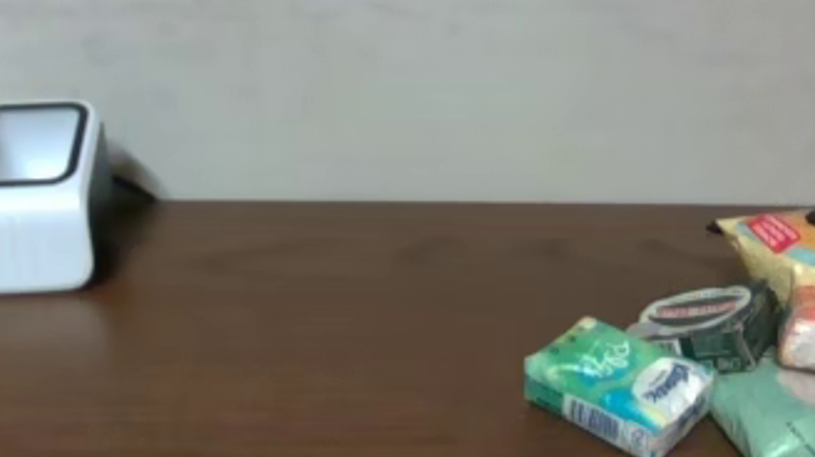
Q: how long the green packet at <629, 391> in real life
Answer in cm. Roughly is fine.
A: 8 centimetres
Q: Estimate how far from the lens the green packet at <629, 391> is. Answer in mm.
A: 365 millimetres
